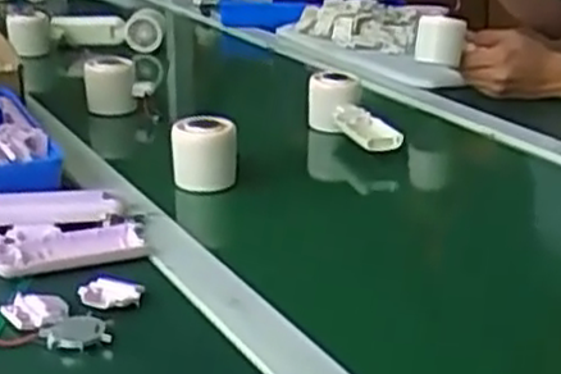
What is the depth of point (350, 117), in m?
0.939
